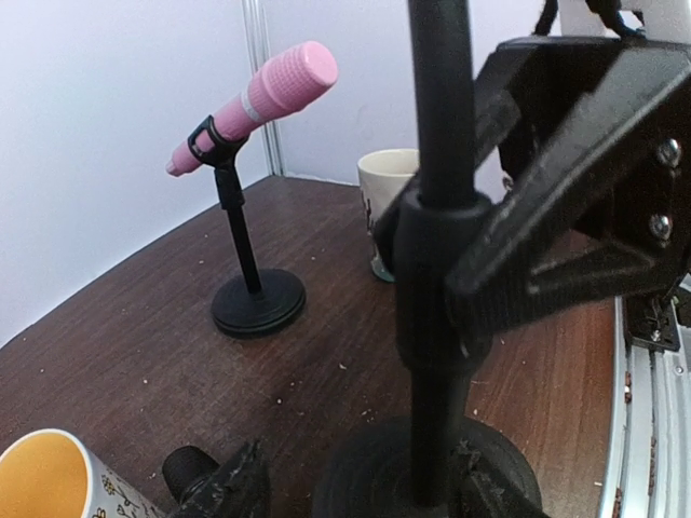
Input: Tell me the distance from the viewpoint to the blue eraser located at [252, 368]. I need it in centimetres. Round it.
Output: I can't see the blue eraser here.
Input: Measure how far point [290, 59] and point [326, 28] are from each other. I need it in centimetres. Round it.
Output: roughly 52 cm
Input: From the viewpoint of this shot, is point [648, 110] under 13 cm away?
Output: yep
